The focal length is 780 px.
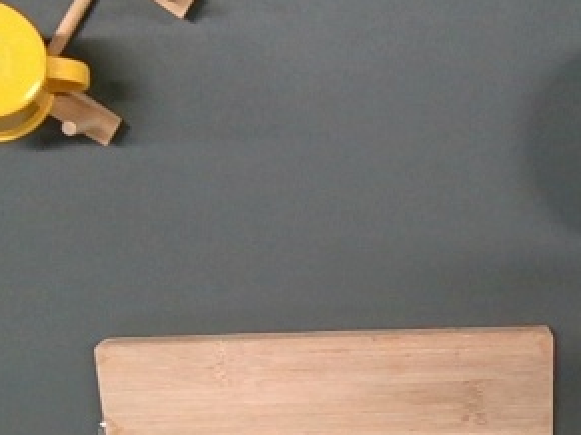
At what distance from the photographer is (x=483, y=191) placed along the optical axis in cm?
53.5

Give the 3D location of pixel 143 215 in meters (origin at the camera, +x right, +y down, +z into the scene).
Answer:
(-0.102, -0.001, 0.574)

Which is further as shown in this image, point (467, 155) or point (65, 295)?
point (65, 295)

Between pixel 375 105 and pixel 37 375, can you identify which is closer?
pixel 375 105

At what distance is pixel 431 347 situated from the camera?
1.792 feet

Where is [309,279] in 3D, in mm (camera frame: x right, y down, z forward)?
(15, 45, 564)

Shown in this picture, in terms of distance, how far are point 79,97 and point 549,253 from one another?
33.8cm

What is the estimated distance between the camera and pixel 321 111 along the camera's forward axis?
0.542 m

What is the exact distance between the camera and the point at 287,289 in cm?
56.8

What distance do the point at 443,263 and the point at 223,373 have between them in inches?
7.04

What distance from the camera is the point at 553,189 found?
52.7 centimetres

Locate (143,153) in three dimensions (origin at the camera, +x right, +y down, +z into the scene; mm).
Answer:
(-100, -44, 566)

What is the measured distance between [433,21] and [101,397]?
36.7 centimetres

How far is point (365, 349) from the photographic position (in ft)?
1.816

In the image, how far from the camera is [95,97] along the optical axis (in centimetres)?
56.4

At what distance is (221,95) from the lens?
1.807ft

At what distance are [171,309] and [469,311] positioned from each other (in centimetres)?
21.8

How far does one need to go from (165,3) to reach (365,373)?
28.6cm

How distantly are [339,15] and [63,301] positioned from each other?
28.7 centimetres

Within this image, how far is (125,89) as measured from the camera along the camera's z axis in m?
0.560
